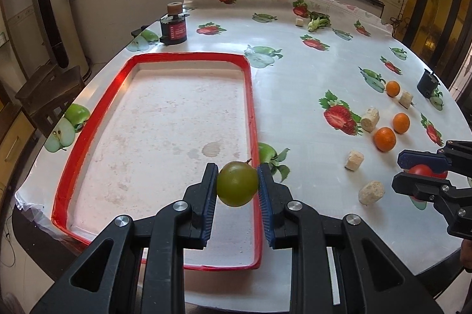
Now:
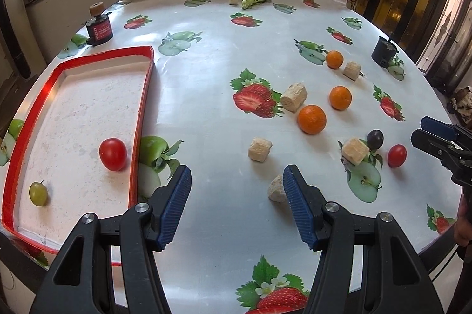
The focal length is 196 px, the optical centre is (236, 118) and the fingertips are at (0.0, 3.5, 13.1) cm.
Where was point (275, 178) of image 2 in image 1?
[363, 185]
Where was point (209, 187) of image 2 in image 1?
[315, 191]
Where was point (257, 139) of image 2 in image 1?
[354, 151]
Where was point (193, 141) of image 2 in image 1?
[298, 150]
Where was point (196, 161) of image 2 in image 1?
[303, 168]
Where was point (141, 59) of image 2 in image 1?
[232, 66]
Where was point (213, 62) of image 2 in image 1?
[298, 80]
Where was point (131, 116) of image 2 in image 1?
[232, 121]
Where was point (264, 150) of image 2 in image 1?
[360, 161]
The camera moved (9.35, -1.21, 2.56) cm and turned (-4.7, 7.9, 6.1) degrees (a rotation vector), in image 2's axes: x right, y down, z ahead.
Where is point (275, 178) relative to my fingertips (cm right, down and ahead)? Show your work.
Match in image 1: (363, 185)
Lens distortion: too large to triangulate
Depth by eye ≈ 19.5 cm
Right of the camera ≈ 4.1 cm
Down from the camera ≈ 6.3 cm
From the fingertips = (right, down, depth) - fingertips = (4.1, 6.3, 19.5) - (0.0, 3.5, 13.1) = (4.1, 2.8, 6.4) cm
Between the fingers? no
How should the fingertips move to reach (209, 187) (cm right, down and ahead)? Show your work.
Match in image 1: (315, 191)
Lens distortion: too large to triangulate
Depth by eye ≈ 18.3 cm
Right of the camera ≈ -2.7 cm
Down from the camera ≈ 6.8 cm
From the fingertips = (right, down, depth) - fingertips = (-2.7, 6.8, 18.3) - (0.0, 3.5, 13.1) = (-2.7, 3.3, 5.2) cm
Between the fingers? no
